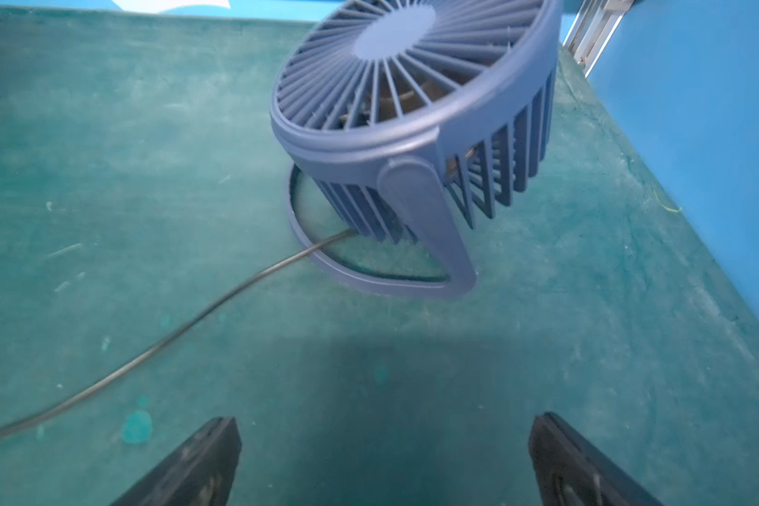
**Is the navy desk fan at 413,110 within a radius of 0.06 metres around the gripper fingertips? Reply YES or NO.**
NO.

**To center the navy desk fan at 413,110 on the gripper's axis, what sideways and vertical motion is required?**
0.008 metres right and 0.084 metres up.

